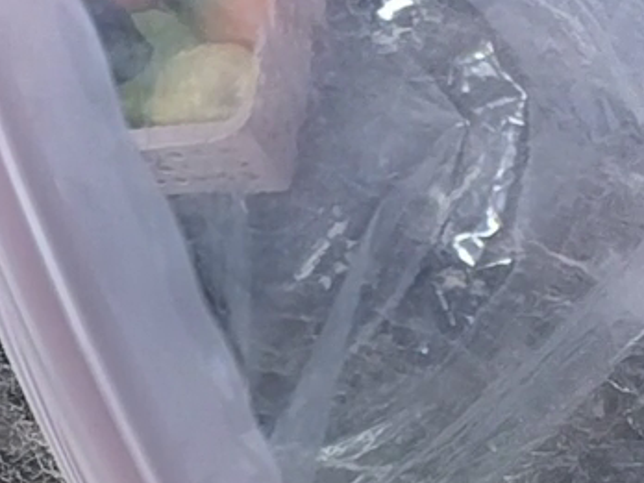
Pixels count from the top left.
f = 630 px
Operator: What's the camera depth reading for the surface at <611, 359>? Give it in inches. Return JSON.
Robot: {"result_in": 10.4}
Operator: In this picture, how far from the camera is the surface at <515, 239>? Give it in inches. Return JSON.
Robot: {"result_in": 11.3}
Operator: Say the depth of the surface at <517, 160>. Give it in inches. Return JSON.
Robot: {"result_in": 11.8}
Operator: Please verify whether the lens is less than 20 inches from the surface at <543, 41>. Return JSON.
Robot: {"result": true}
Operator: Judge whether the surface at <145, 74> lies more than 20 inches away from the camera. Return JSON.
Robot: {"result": false}
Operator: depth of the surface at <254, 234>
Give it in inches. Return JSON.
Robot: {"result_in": 11.7}
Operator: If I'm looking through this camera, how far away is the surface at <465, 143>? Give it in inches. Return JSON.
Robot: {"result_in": 12.0}
